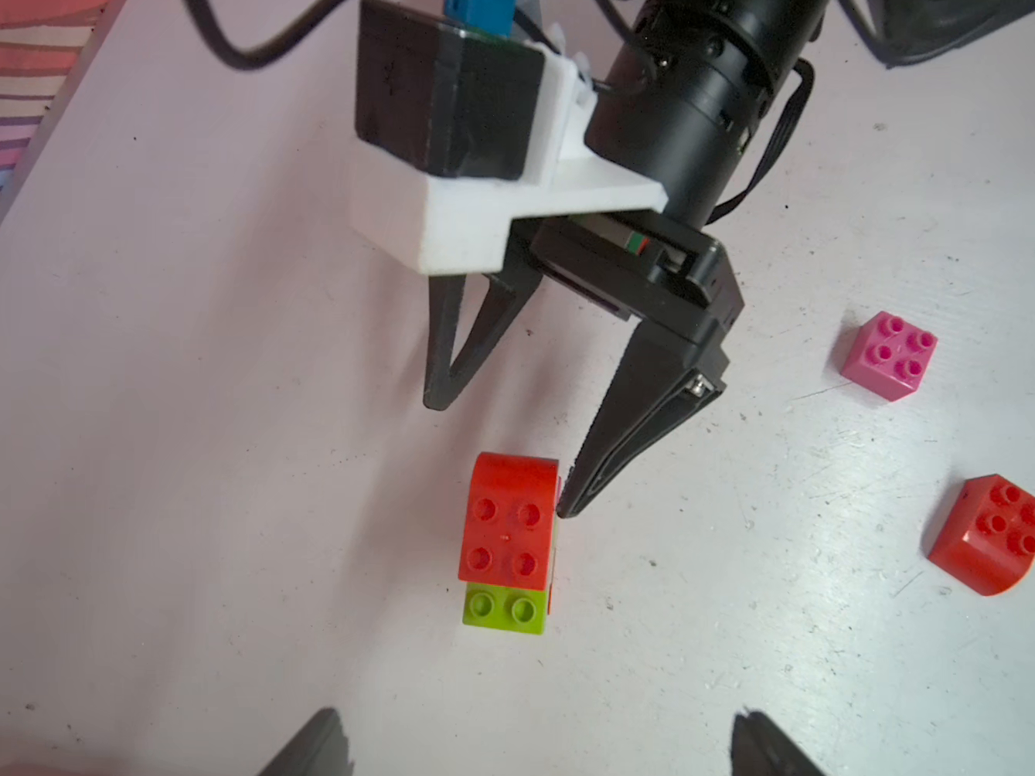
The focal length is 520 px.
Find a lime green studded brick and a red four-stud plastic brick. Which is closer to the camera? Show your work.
Lime green studded brick: pixel (496, 606), depth ≈ 19.7 cm
Red four-stud plastic brick: pixel (991, 539), depth ≈ 25.1 cm
Depths: 19.7 < 25.1
Closer: lime green studded brick
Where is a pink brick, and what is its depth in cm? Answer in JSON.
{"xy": [893, 348], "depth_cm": 27.1}
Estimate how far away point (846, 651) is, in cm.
26.2
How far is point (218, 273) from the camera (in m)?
0.321
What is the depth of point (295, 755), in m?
0.081
